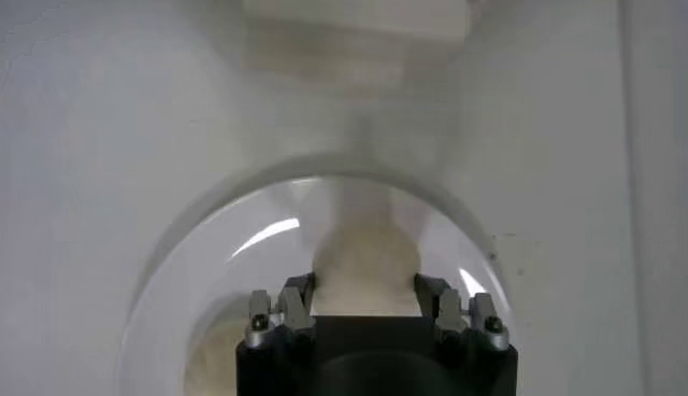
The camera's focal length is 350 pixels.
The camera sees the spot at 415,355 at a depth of 5.4 inches.
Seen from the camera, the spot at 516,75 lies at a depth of 13.1 inches.
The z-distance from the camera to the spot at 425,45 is 12.7 inches.
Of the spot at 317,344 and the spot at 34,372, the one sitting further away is the spot at 34,372.
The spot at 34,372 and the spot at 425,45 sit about 16.4 inches from each other.
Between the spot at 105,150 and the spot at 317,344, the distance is 9.8 inches.
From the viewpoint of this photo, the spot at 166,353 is 10.4 inches away.
